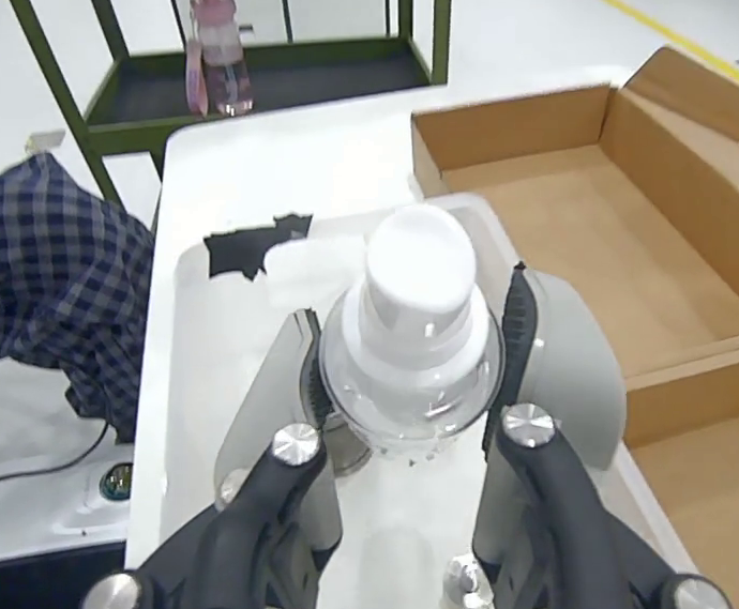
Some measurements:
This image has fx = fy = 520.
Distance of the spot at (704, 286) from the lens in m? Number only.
0.380
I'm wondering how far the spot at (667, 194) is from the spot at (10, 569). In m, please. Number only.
0.750
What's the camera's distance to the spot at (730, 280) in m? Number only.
0.375
